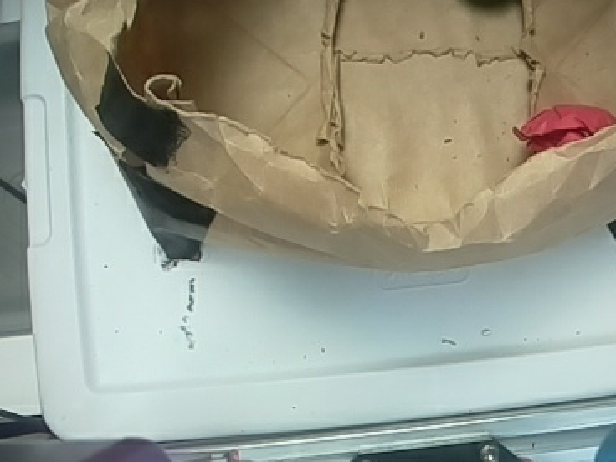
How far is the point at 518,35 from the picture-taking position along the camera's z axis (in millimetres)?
292

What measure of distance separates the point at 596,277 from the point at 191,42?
0.817 ft

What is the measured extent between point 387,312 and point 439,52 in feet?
0.462

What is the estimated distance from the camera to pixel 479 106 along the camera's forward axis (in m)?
0.290

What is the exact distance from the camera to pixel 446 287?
277 millimetres

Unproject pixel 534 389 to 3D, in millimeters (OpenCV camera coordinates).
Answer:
(114, 79, 263)

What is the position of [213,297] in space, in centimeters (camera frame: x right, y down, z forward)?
(-4.9, 3.4, 29.2)

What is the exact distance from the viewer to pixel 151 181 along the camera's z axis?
0.649 feet

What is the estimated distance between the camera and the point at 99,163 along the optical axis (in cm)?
31.2

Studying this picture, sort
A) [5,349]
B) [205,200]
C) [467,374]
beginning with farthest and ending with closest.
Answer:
[5,349], [467,374], [205,200]

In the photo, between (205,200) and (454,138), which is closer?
(205,200)

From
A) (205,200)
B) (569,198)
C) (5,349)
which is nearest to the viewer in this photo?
(569,198)

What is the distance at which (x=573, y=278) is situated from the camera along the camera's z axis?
27.0cm

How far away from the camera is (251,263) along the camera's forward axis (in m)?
0.292

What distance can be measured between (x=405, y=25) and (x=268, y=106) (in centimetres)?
8.6

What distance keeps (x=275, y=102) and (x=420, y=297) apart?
0.128m

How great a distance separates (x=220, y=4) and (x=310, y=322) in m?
0.179

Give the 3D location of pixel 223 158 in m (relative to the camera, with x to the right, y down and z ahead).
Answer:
(-0.025, -0.022, 0.169)

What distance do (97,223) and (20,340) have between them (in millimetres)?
83

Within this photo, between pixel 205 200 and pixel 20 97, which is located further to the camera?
pixel 20 97

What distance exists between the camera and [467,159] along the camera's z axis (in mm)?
287

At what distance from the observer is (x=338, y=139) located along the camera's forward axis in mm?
290

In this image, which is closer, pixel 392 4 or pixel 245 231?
pixel 245 231
